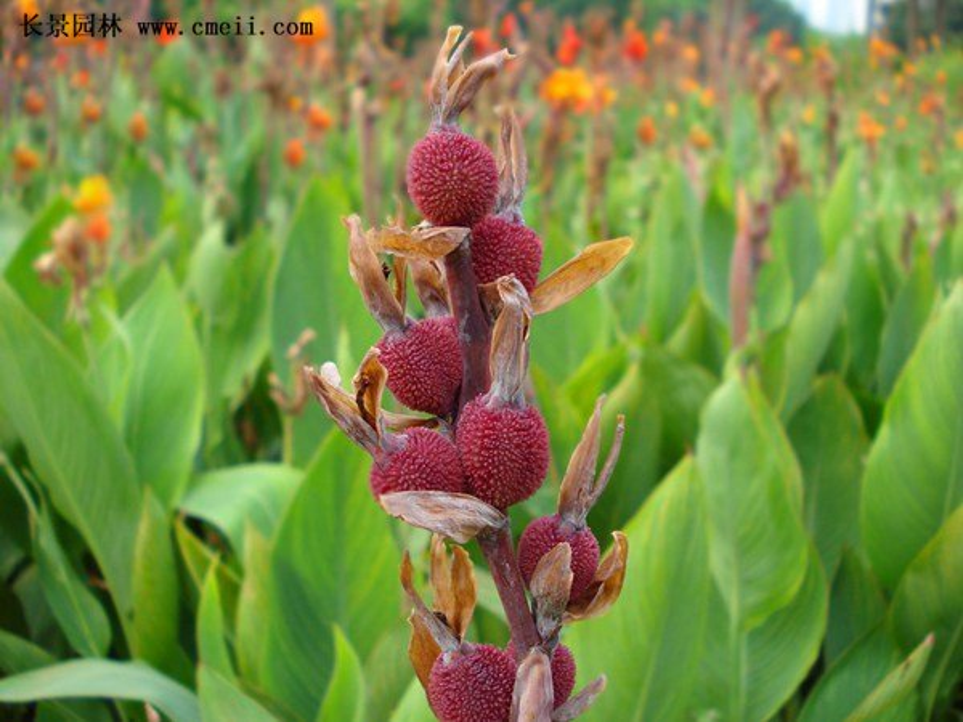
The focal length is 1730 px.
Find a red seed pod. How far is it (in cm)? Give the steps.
Location: (503, 451)
Edge pixels: (487, 395), (516, 502)
Span in pixels = √((516 − 487)² + (502 − 395)²) = 111 px
Real span ≈ 2.9 cm
Depth = focal length × real span ÷ span in pixels = 1730 × 2.9 ÷ 111 = 45.2 cm
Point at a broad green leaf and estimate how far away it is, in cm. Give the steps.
Location: (316, 304)
Edge pixels: (304, 464), (323, 182)
Span in pixels = √((323 − 304)² + (464 − 182)²) = 283 px
Real span ≈ 18.5 cm
Depth = focal length × real span ÷ span in pixels = 1730 × 18.5 ÷ 283 = 113.1 cm
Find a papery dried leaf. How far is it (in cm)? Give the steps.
Location: (511, 342)
Edge pixels: (507, 403), (514, 276)
Span in pixels = √((514 − 507)² + (403 − 276)²) = 127 px
Real span ≈ 3.3 cm
Depth = focal length × real span ÷ span in pixels = 1730 × 3.3 ÷ 127 = 45.0 cm
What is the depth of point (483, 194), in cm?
46.8
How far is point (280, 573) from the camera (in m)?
0.80
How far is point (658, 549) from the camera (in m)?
0.68
